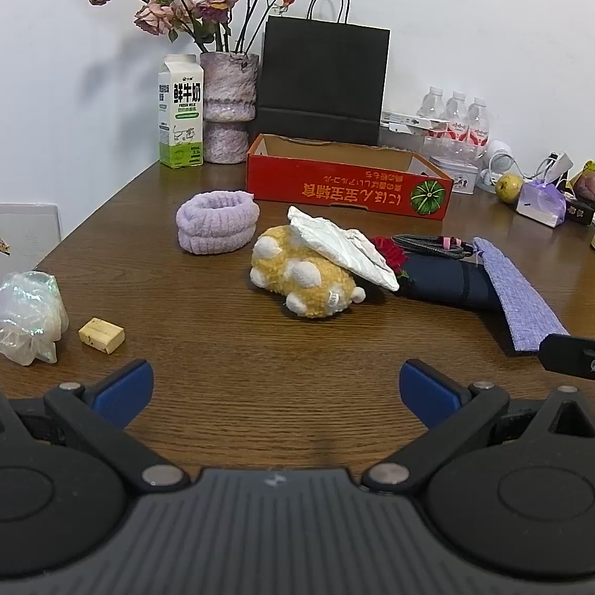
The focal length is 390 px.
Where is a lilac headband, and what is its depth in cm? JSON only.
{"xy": [218, 229], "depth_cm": 39.0}
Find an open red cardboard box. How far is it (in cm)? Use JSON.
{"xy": [349, 181], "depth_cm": 56.9}
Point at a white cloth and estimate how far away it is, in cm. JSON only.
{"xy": [341, 248], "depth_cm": 31.4}
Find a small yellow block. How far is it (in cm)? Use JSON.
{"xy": [101, 335], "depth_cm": 26.2}
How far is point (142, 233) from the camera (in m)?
0.457
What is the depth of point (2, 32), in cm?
71.7
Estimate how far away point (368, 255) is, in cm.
34.2
